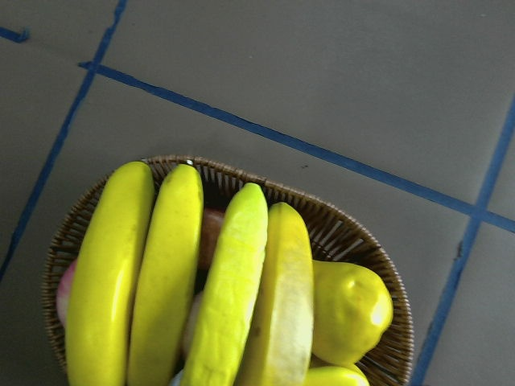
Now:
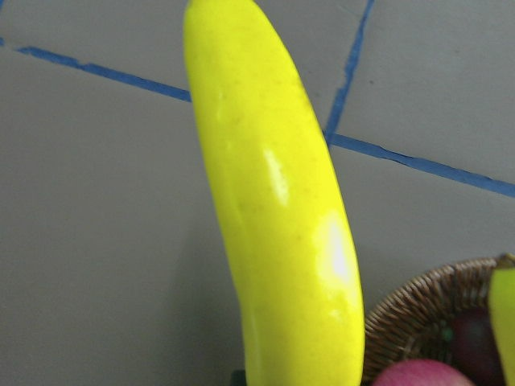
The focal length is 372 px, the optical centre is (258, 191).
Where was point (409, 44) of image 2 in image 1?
out of view
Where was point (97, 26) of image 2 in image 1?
out of view
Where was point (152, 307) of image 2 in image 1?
out of view
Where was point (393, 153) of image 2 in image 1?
[128, 75]
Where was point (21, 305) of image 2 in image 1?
out of view
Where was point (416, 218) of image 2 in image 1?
[138, 128]
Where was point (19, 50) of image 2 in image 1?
out of view
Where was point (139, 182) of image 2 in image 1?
out of view
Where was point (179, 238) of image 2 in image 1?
out of view
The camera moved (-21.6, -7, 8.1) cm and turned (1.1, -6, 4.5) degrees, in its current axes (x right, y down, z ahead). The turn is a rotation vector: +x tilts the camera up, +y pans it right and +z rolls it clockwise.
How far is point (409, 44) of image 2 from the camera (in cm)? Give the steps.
Match in image 1: out of view, so can't triangulate
Depth by eye ≈ 32.4 cm
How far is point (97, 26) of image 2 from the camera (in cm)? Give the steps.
Match in image 1: out of view, so can't triangulate
Depth by eye ≈ 39.7 cm
